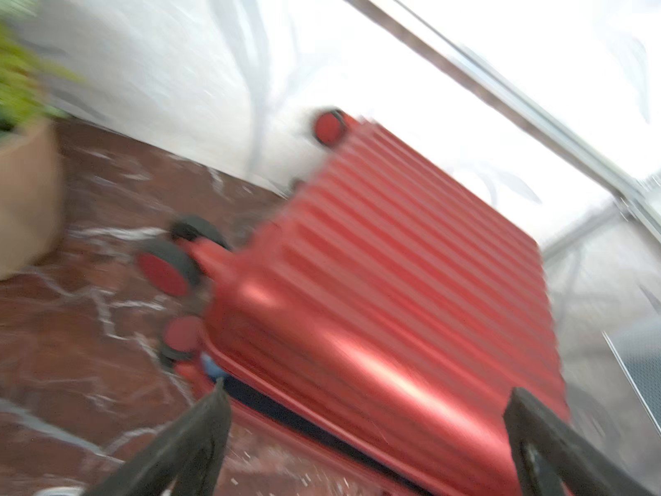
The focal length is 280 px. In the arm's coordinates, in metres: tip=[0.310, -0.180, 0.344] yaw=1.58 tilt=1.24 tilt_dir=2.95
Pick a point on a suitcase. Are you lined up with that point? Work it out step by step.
Suitcase: pixel (377, 317)
Where the gripper would land if lowered straight down: (217, 476)
Gap right in the picture ≈ 0.067 m
Gap up in the picture ≈ 0.091 m
Picture right, in the arm's axes = (cos(yaw), sin(yaw)) = (cos(1.58), sin(1.58)) = (-0.009, 1.000)
Picture up, in the arm's axes = (-sin(yaw), cos(yaw)) = (-1.000, -0.009)
Move = gap right * picture right + gap up * picture up = 0.067 * (-0.009, 1.000) + 0.091 * (-1.000, -0.009) = (-0.092, 0.066) m
Goal = tip + move = (0.310, -0.180) + (-0.092, 0.066) = (0.218, -0.114) m
Length of the move = sqrt((-0.092)^2 + 0.066^2) = 0.113 m
Lined up (within 0.02 m)? 0.113 >= 0.02, so no
